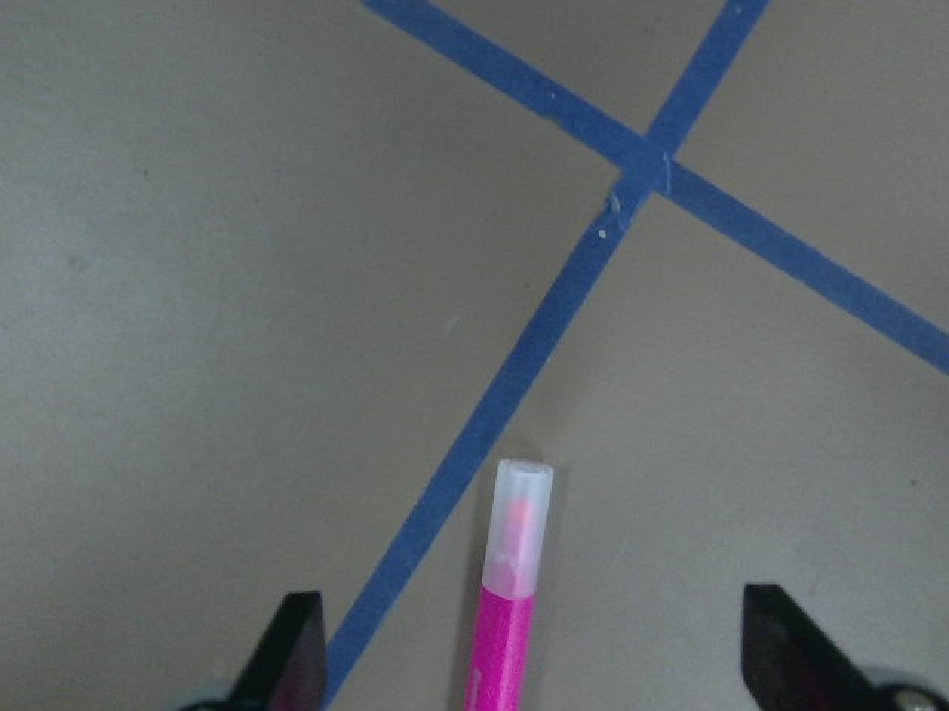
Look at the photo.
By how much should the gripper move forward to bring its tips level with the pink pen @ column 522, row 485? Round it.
Looks like 3 centimeters.

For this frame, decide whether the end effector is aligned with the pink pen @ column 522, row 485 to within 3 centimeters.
Yes

